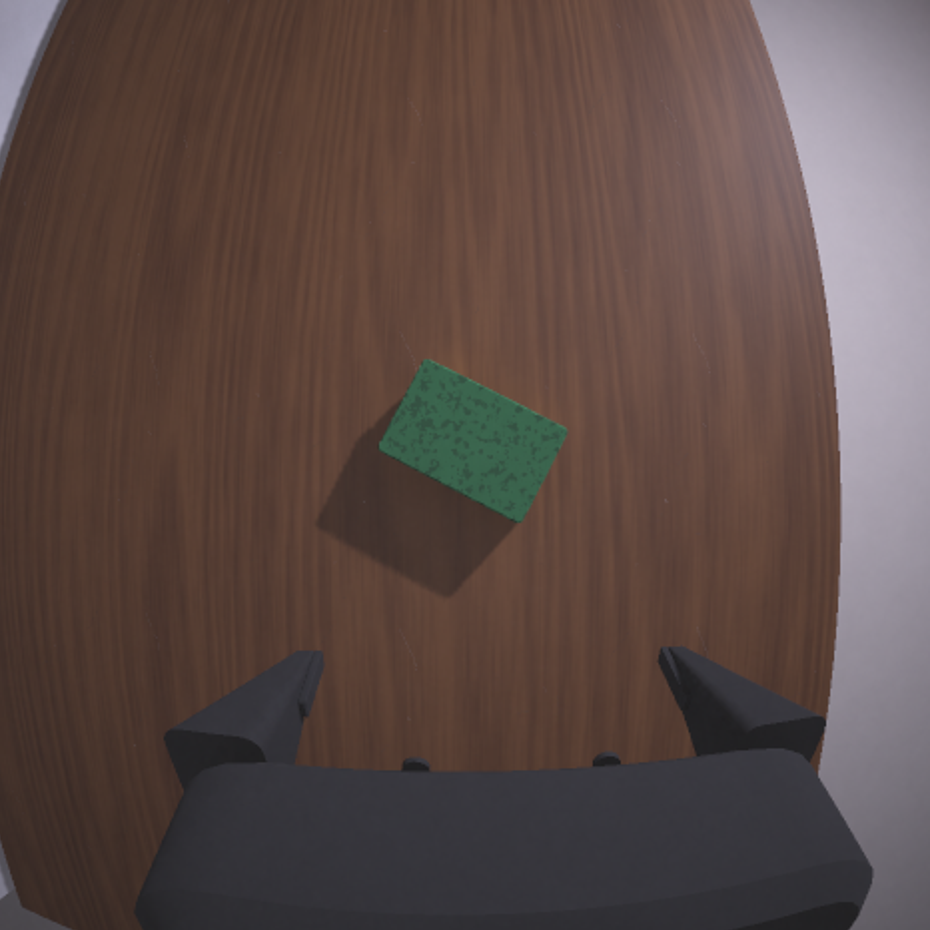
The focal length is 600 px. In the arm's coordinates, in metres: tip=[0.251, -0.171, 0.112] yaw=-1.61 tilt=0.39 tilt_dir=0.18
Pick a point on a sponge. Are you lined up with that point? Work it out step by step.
Sponge: at (473, 440)
Spot straight below the gripper: (501, 570)
Error right in the picture ≈ -0.015 m
Error up in the picture ≈ 0.076 m
Picture right, in the arm's axes = (cos(yaw), sin(yaw)) = (cos(-1.61), sin(-1.61)) = (-0.039, -0.999)
Picture up, in the arm's axes = (-sin(yaw), cos(yaw)) = (0.999, -0.039)
Move = error right · picture right + error up · picture up = -0.015 · (-0.039, -0.999) + 0.076 · (0.999, -0.039) = (0.077, 0.012) m
New position = tip + move = (0.251, -0.171) + (0.077, 0.012) = (0.328, -0.159) m
Length of the move = √(0.077² + 0.012²) = 0.078 m
Lined up (within 0.02 m)? 0.078 ≥ 0.02, so no
